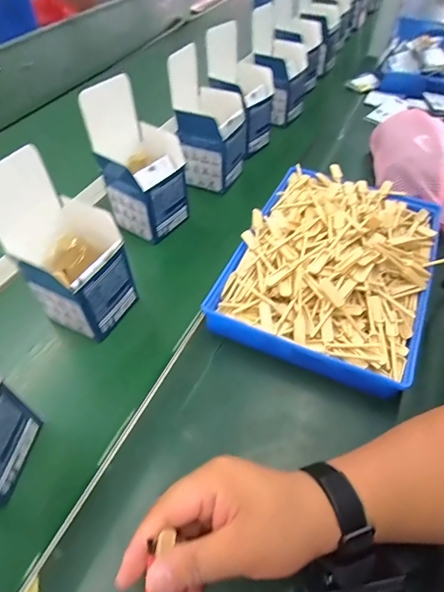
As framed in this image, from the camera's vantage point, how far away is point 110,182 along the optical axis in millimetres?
520

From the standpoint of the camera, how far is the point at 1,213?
1.208ft

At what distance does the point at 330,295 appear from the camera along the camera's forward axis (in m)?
0.405

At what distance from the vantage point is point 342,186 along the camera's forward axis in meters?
0.557

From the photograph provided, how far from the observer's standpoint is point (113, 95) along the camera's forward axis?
48.7 centimetres

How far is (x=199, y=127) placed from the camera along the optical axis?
1.858ft

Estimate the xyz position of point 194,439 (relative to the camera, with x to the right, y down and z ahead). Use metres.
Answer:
(-0.028, 0.143, 0.369)

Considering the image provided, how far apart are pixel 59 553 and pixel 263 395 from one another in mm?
226

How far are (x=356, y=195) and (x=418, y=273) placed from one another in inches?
6.17

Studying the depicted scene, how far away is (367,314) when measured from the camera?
42.1cm

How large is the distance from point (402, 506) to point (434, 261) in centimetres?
29.3

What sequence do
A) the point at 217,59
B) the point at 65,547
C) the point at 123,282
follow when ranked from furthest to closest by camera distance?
the point at 217,59 > the point at 123,282 > the point at 65,547

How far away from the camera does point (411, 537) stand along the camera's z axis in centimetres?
27.7

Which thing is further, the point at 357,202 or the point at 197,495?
the point at 357,202

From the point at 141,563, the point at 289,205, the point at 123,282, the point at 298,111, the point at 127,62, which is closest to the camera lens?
the point at 141,563

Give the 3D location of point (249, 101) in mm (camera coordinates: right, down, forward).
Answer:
(48, -334, 662)

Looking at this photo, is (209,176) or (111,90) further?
(209,176)

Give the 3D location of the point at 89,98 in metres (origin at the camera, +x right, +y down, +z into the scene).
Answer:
(-0.155, -0.232, 0.463)

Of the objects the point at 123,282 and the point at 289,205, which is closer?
the point at 123,282

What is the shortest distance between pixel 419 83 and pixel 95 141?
2.326 feet

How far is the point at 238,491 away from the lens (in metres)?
0.241

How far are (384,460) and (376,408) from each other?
0.086 m

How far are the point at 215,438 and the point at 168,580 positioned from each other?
158 millimetres
